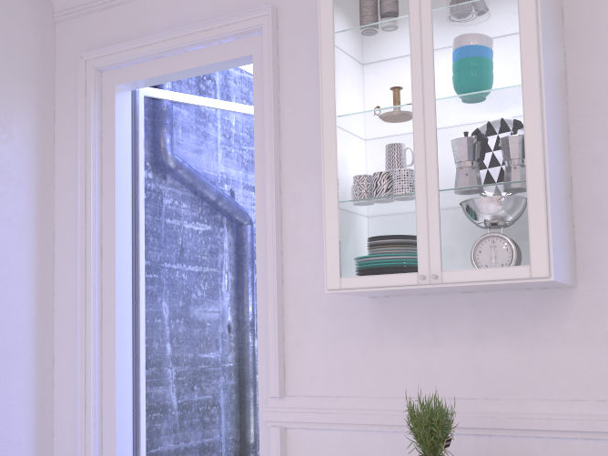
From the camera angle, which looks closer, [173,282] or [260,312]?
[260,312]

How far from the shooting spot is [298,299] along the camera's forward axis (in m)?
3.46

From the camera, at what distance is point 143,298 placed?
13.7 ft

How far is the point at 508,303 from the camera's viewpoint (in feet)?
9.92

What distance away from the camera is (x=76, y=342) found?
13.3ft

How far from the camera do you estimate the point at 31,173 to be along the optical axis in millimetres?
4113

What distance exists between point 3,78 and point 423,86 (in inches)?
88.1

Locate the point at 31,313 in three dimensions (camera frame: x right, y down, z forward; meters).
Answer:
(-1.37, 0.43, 4.02)

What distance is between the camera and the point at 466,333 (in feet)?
10.1

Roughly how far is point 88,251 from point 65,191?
378mm

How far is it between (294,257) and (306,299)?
0.64 ft

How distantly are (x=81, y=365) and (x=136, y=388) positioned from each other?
316 millimetres

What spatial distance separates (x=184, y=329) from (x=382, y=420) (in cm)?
151

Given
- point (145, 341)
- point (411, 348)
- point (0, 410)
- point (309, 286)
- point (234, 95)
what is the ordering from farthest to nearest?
point (234, 95)
point (145, 341)
point (0, 410)
point (309, 286)
point (411, 348)

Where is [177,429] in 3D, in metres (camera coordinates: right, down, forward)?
(-0.67, 1.07, 4.23)

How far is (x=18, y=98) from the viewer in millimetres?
4091

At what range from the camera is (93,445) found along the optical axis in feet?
12.8

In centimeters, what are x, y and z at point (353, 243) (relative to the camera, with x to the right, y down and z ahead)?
(18, 6, 292)

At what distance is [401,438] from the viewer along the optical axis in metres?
3.16

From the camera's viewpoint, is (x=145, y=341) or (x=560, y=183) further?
(x=145, y=341)

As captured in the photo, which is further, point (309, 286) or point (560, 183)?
point (309, 286)

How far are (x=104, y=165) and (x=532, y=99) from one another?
7.59 ft

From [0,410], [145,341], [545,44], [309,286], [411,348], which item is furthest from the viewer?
[145,341]
